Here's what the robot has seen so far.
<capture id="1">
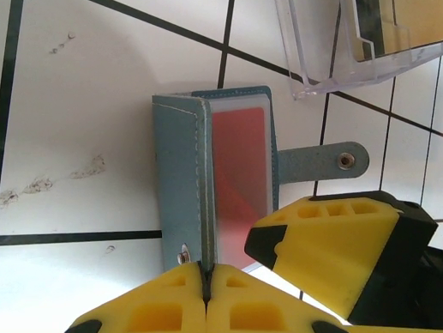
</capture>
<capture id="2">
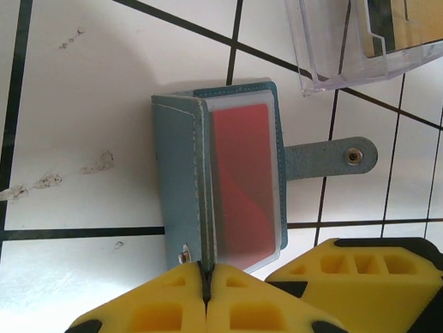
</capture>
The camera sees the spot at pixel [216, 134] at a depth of 0.16 m.
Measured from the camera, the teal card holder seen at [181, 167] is 0.12 m away.
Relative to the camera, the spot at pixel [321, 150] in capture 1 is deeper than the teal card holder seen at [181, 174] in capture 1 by 0.07 m.
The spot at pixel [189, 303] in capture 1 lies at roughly 0.07 m from the camera.
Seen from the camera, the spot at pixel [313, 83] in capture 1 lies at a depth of 0.23 m.
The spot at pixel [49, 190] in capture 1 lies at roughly 0.13 m from the camera.
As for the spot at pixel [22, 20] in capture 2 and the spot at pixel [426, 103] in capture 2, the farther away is the spot at pixel [426, 103] in capture 2.
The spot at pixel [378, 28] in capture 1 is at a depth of 0.21 m.
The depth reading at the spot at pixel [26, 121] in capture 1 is 0.12 m.
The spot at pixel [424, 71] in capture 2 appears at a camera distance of 0.33 m.
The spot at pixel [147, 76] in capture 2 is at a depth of 0.15 m.
